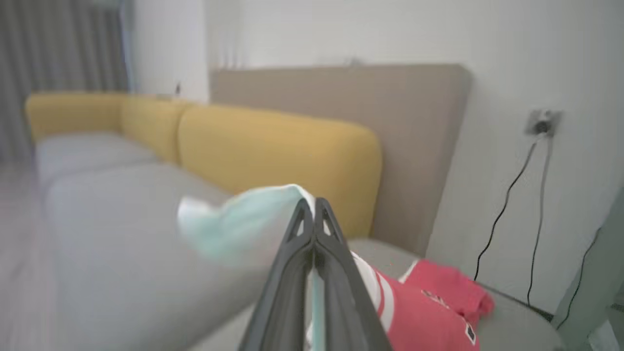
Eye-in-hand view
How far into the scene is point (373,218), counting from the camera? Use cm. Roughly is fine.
96
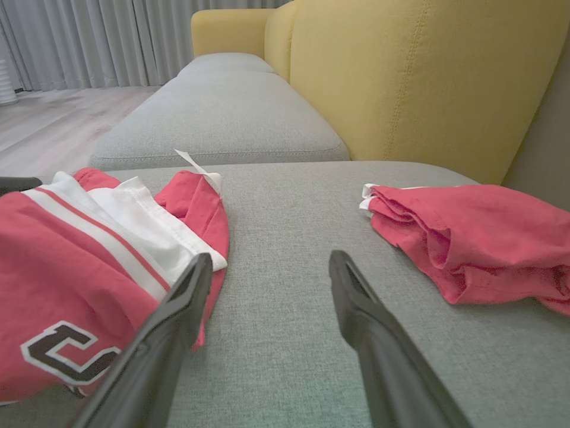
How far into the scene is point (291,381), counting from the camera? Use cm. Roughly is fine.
16
